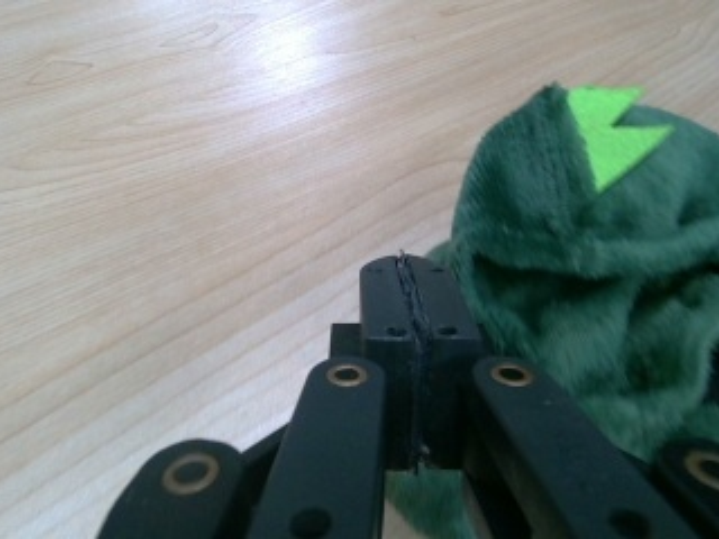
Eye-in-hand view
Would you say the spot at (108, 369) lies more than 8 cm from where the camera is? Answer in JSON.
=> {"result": true}
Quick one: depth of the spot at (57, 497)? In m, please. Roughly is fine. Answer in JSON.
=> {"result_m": 0.15}
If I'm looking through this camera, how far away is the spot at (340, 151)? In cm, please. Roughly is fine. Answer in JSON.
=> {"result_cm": 24}
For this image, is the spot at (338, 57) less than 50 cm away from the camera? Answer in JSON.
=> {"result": true}
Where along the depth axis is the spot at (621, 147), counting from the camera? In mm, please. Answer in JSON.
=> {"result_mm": 142}
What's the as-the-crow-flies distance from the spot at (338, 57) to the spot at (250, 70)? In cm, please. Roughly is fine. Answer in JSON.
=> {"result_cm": 5}
